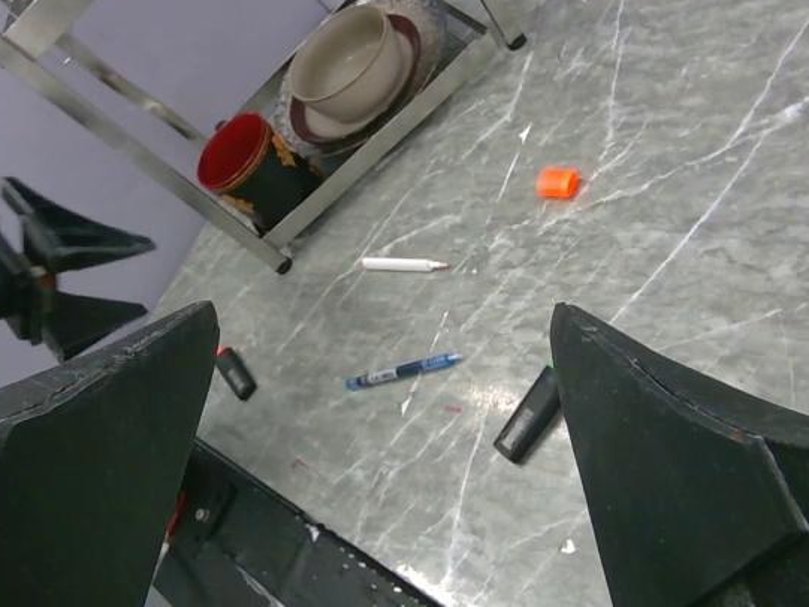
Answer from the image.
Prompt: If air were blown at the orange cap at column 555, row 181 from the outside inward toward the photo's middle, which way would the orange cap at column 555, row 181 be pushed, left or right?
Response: Left.

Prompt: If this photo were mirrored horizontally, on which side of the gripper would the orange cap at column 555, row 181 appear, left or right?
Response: Left.

